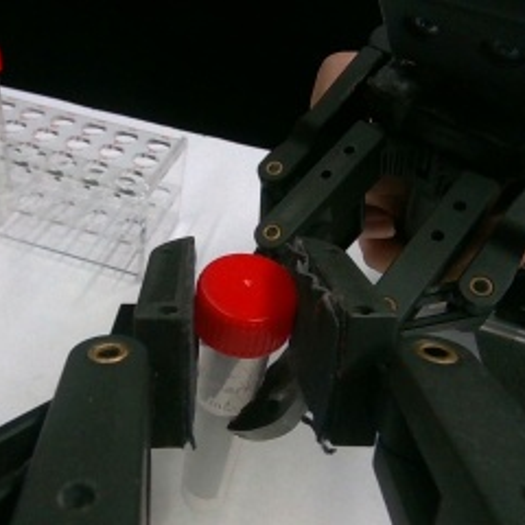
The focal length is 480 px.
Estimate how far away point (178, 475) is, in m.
0.225
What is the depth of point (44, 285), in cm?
30.9
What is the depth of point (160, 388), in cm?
7.7
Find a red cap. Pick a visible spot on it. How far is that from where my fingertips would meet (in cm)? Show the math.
Where the fingertips would meet: pixel (239, 294), depth ≈ 11.4 cm
Red cap: pixel (243, 302), depth ≈ 10.1 cm
Forward = object depth − fingertip depth = 10.1 − 11.4 = -1.3 cm
Right of the fingertips ≈ 0.0 cm
Down from the fingertips ≈ 0.1 cm
Distance = √(forward² + right² + down²) = √((-1.3)² + 0.0² + 0.1²) = 1.3 cm
